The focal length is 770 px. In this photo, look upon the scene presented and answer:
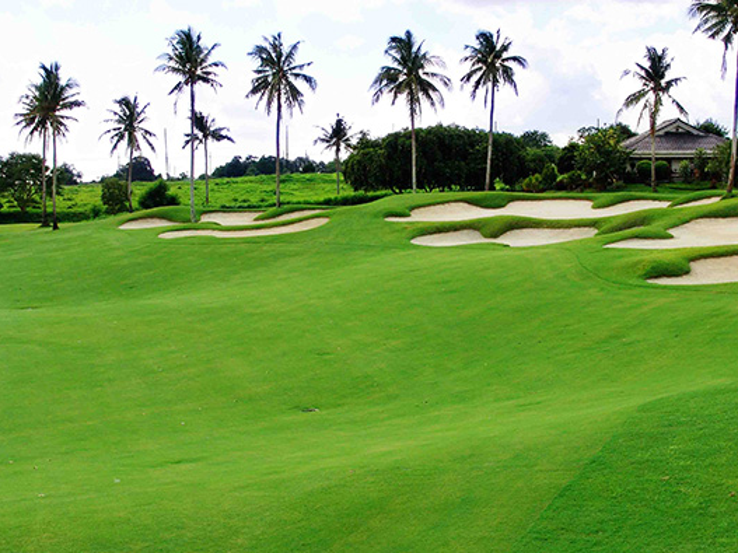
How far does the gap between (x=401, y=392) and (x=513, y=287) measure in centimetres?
855

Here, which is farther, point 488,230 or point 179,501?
point 488,230

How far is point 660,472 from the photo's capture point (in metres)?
7.69

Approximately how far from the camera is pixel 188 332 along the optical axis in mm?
21167

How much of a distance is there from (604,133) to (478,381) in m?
56.7

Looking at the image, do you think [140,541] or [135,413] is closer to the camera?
[140,541]

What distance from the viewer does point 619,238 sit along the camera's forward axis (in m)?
29.8

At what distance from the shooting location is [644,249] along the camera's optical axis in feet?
88.5

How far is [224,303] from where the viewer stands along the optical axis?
83.2 feet

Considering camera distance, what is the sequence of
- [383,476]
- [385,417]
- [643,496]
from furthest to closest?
[385,417]
[383,476]
[643,496]

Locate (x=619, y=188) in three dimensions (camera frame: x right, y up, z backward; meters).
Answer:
(22.40, 7.88, -68.38)

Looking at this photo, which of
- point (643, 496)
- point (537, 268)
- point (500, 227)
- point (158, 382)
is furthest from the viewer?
point (500, 227)

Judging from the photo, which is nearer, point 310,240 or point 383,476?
point 383,476

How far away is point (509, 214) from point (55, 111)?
3686 cm

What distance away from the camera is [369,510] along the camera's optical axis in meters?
7.76

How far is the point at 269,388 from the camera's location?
52.9 feet

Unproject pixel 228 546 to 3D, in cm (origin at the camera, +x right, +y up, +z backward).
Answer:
(-130, -250, -711)

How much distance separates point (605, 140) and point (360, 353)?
54021 mm

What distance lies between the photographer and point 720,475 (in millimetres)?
7425

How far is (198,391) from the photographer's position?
16046mm

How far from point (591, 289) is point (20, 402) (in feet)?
49.3

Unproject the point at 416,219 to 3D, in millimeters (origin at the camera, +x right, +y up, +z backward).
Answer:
(2688, 3239, -43260)

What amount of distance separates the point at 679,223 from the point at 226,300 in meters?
19.1
